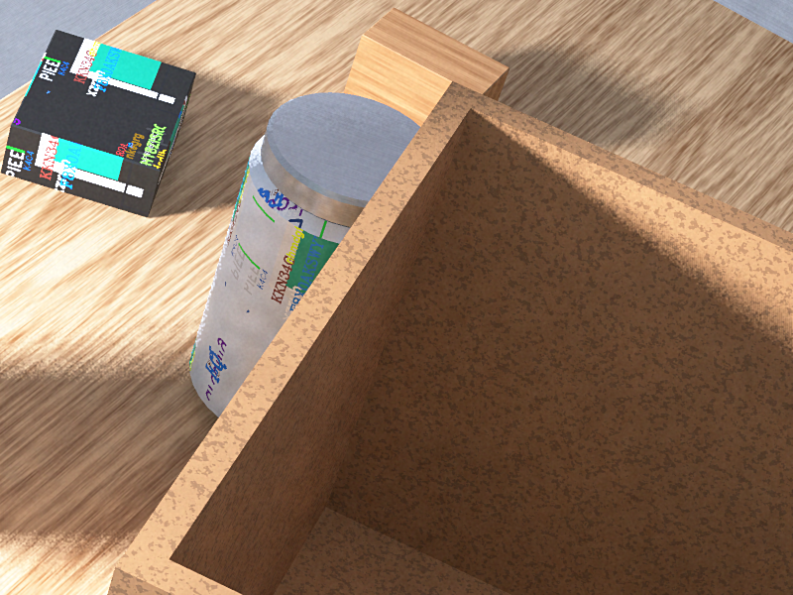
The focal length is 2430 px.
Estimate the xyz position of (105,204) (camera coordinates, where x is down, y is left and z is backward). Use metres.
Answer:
(-0.044, 0.139, -1.160)

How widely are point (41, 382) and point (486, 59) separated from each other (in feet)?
1.07

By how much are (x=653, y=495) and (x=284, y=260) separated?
0.18 metres

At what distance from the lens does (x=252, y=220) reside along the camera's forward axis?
1.01 metres

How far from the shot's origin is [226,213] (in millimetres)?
1182

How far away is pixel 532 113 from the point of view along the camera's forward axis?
52.03 inches

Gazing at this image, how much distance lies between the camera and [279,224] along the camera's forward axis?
3.258ft

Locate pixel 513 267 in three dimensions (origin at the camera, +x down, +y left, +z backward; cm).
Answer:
(-1.2, -4.6, -94.1)

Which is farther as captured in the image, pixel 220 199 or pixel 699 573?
pixel 220 199

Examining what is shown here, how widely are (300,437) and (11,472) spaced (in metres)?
0.20

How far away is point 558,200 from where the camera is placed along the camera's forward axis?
36.11 inches

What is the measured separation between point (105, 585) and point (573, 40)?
0.54 metres

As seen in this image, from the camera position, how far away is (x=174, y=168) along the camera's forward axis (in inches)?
47.16

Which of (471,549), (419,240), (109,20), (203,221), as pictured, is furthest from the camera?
(109,20)

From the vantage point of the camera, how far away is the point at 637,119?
4.416 feet

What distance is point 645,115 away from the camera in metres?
1.35

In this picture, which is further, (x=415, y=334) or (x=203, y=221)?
(x=203, y=221)

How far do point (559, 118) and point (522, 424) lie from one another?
14.85 inches

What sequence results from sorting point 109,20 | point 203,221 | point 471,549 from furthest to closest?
point 109,20, point 203,221, point 471,549

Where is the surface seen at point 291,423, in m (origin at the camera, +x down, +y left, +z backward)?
(0.043, 0.035, -0.817)

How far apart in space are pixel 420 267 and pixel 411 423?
0.256ft

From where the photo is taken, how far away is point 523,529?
1010mm
